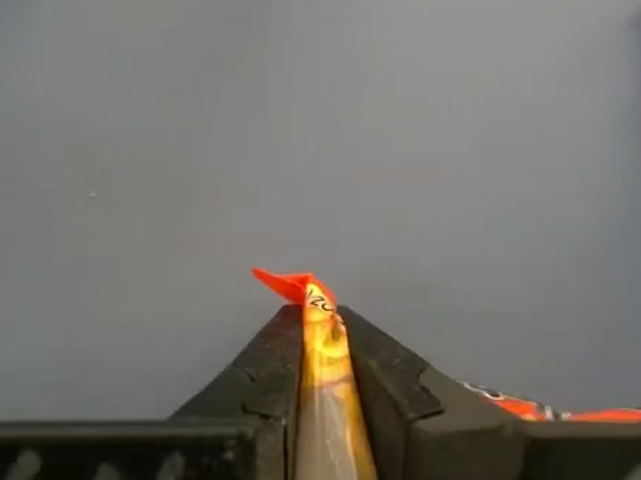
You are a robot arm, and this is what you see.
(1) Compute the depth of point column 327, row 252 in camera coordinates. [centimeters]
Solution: 13.0 centimeters
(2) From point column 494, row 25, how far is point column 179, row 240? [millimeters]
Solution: 141 millimeters
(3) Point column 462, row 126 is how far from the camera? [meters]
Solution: 0.157 meters
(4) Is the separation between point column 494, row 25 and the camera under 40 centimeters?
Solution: yes
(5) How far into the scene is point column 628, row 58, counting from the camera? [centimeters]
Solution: 18.5 centimeters
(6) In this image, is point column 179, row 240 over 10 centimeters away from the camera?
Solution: yes
